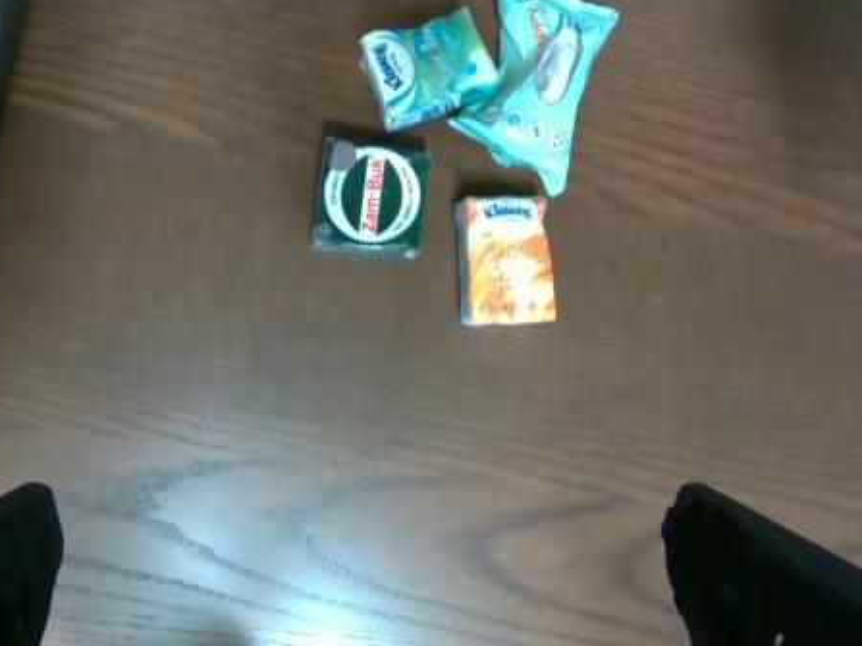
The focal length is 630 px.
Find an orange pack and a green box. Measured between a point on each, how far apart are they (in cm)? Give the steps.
Orange pack: at (504, 247), depth ≈ 35.6 cm
Green box: at (377, 174), depth ≈ 36.2 cm
Difference across the image ≈ 8.4 cm
Depth difference = 36.2 - 35.6 = 0.6 cm
Distance = sqrt(difference across the image^2 + depth difference^2) = sqrt(8.4^2 + 0.6^2) = 8.4 cm
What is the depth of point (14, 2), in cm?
34.6
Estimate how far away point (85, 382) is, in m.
0.363
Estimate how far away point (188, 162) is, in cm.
37.7
